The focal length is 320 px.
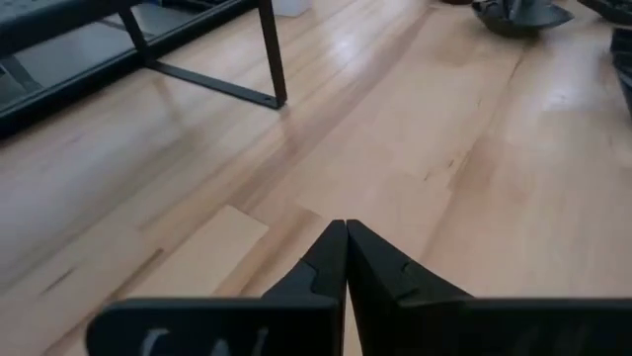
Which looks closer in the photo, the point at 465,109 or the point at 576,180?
the point at 576,180

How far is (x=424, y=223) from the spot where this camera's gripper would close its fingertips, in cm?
11.7

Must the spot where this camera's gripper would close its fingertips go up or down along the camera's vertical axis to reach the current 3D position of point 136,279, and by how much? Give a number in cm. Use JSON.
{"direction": "down", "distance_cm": 4.2}

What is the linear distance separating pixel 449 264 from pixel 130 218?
0.718 feet

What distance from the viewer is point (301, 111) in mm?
306

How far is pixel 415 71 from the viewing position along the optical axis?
1.127 ft

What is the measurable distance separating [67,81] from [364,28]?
358 millimetres

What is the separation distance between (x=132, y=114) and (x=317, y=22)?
0.28 m

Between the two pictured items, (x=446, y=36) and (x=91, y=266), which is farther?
(x=446, y=36)

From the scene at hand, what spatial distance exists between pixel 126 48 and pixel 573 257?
480mm

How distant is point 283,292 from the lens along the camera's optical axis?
0.198ft

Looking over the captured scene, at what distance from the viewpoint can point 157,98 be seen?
339 mm

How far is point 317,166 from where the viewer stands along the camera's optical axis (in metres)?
0.25

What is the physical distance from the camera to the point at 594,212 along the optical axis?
208 mm

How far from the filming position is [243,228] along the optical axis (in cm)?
21.7

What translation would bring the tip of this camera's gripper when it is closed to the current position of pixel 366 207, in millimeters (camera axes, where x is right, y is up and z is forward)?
(24, 1, 114)

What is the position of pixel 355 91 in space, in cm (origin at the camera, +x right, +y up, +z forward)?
(3.8, 9.1, 32.5)

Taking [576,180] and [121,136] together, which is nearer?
[576,180]

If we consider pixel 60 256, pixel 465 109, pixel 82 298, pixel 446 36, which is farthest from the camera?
pixel 446 36

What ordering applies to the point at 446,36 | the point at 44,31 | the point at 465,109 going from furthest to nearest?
1. the point at 446,36
2. the point at 465,109
3. the point at 44,31

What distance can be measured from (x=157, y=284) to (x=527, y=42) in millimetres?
452

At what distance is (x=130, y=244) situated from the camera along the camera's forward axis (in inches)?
8.44

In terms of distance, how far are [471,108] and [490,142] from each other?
0.05 m

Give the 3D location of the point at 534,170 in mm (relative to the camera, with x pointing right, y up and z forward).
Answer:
(161, 8, 236)

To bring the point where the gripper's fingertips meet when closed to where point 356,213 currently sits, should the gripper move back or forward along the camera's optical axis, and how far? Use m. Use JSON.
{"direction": "forward", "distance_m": 0.111}

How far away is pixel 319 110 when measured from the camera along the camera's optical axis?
30.6 cm

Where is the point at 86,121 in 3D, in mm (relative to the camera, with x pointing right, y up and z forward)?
(-233, 60, 318)
